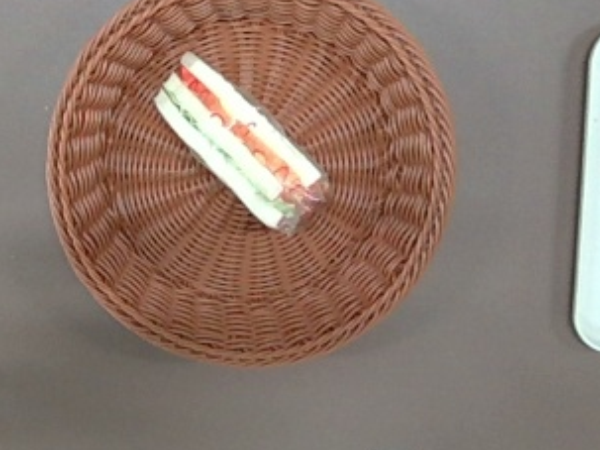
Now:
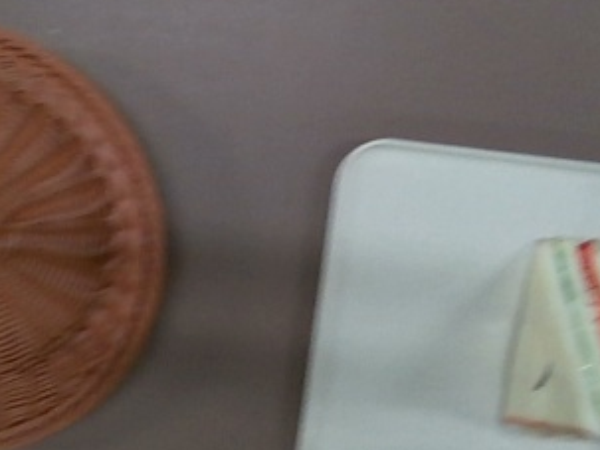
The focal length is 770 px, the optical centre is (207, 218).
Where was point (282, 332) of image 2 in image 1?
[547, 214]
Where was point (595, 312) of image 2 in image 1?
out of view
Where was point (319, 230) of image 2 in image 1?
[574, 115]
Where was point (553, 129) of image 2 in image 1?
out of view
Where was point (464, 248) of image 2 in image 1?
out of view
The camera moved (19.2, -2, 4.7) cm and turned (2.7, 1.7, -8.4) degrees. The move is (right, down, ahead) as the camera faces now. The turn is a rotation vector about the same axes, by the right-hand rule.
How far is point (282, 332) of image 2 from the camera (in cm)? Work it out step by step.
In image 1: (547, 214)
Lens distortion: small
Corrected for the turn = (547, 214) rotated by (-2.7, -1.7, 8.4) degrees = (515, 298)
Parallax in x = 515 - 282 = 233 px
Pixels from centre = 515 - 207 = 308 px
Depth = (focal length × move right - pixels from centre × move ahead) / parallax = (770 × 19.2 - 308 × 4.7) / 233 = (14784 - 1447.6) / 233 = 13336.4 / 233 = 57.2 cm
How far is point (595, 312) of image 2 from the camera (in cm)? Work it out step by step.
In image 1: out of view, so can't triangulate
Depth ≈ 51.9 cm
